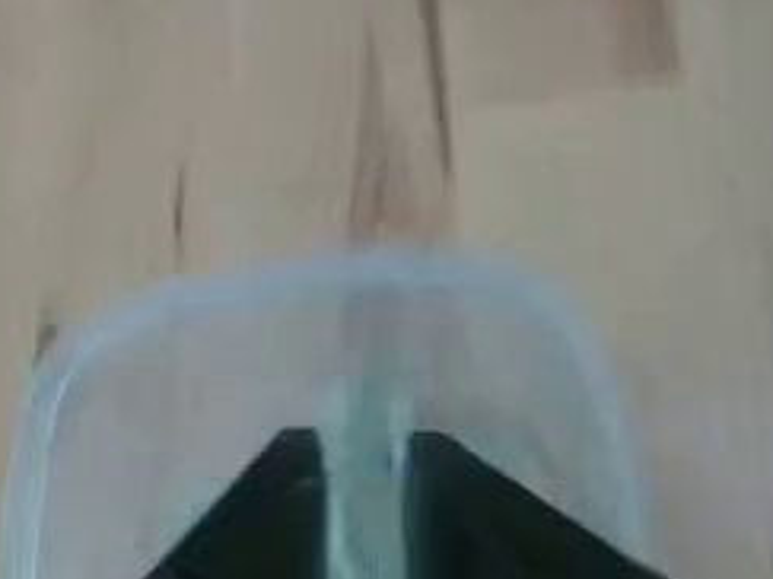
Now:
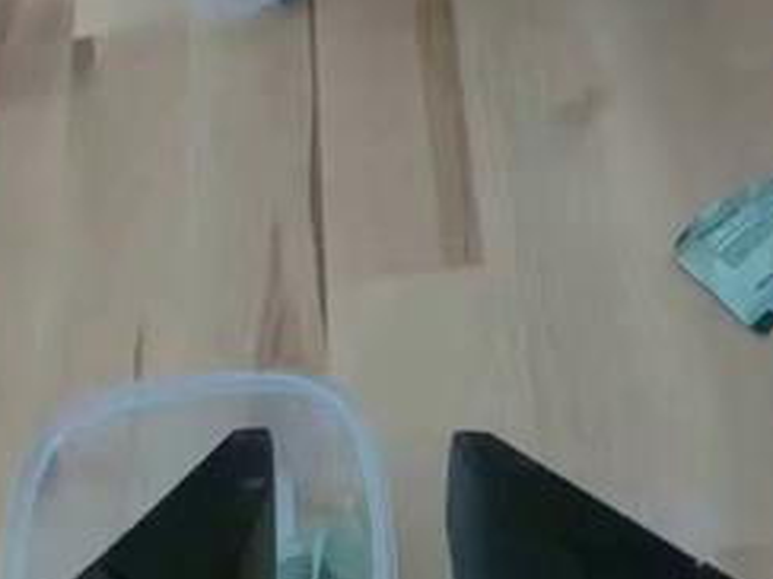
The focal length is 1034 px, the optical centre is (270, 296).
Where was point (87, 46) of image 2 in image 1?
out of view
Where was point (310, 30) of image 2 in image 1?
out of view
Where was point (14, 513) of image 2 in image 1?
[14, 429]
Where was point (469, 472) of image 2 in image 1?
on the gripper
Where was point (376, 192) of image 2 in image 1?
out of view
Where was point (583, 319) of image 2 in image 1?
out of view
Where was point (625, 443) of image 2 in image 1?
out of view
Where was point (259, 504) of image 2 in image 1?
on the gripper
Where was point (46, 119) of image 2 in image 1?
out of view
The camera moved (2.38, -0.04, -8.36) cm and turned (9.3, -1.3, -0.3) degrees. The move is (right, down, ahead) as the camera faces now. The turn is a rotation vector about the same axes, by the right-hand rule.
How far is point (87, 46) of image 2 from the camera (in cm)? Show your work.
Same point in image 1: out of view, so can't triangulate
Depth by eye: about 35.4 cm
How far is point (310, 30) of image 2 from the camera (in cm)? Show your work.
Same point in image 1: out of view, so can't triangulate
Depth by eye: about 32.7 cm
